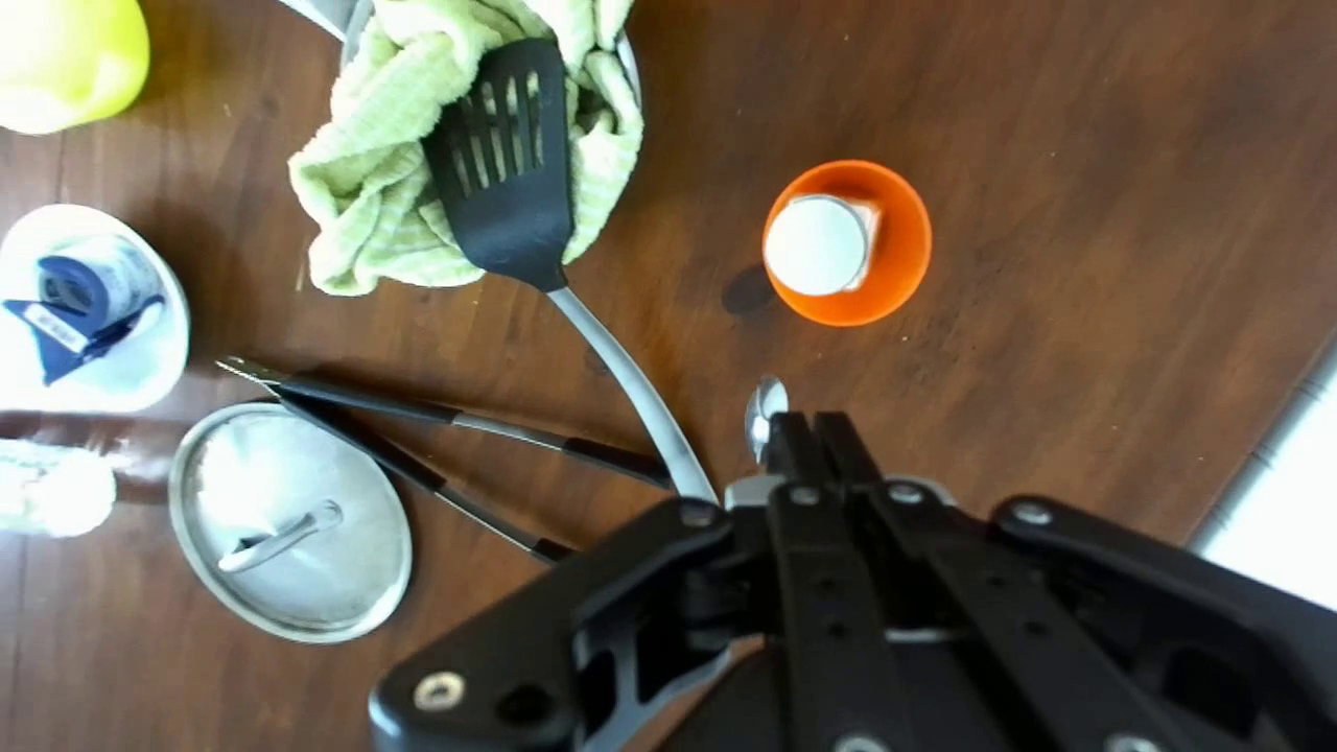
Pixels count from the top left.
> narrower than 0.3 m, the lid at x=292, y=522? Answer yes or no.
Yes
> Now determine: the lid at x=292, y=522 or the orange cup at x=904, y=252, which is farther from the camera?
lid
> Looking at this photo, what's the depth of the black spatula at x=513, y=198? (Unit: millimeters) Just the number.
367
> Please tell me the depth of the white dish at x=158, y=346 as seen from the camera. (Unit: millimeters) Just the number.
511
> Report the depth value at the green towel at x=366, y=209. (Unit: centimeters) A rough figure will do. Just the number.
37
